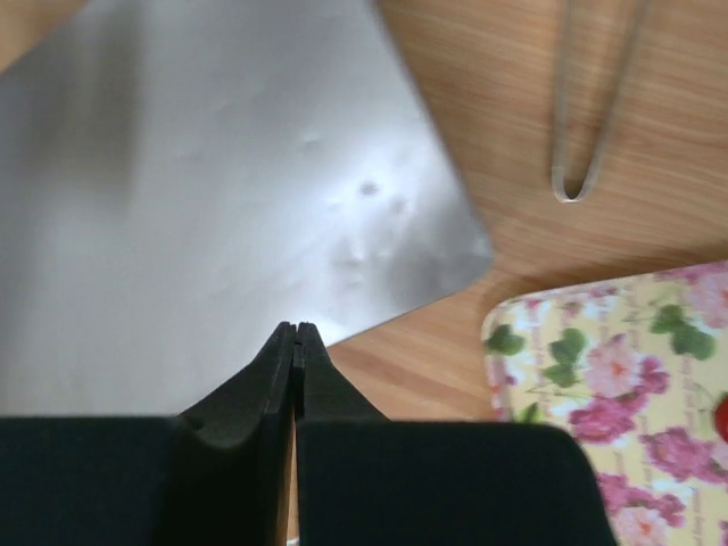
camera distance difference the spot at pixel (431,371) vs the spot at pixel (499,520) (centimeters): 28
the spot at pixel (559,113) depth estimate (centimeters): 27
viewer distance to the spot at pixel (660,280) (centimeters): 27
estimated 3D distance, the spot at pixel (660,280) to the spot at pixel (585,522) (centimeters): 28
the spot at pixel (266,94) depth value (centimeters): 22
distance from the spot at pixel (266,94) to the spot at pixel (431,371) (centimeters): 19
